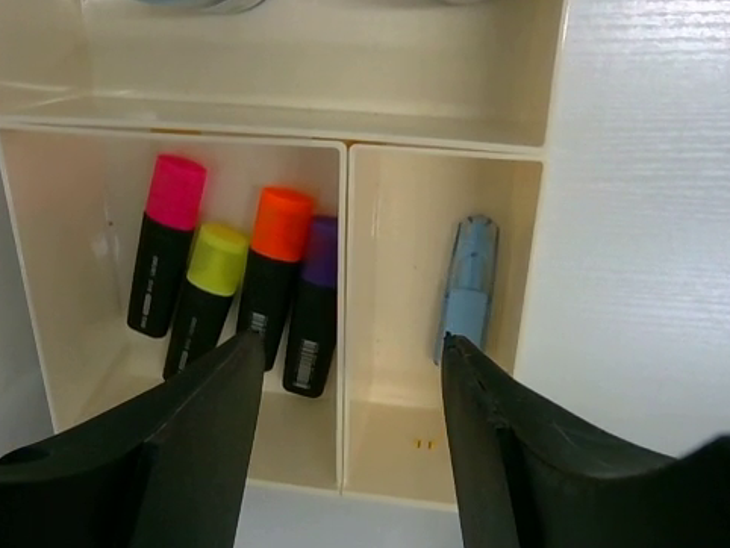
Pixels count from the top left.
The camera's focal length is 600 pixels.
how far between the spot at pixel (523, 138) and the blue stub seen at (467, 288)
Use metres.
I get 0.087 metres.
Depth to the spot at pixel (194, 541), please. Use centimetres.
Approximately 10.1 centimetres.
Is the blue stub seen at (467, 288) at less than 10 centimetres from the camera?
Nope
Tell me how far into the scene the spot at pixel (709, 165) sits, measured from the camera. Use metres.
Estimated at 0.272 metres.
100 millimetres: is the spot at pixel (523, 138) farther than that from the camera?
Yep
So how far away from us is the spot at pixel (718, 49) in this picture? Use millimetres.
The depth is 254 millimetres.
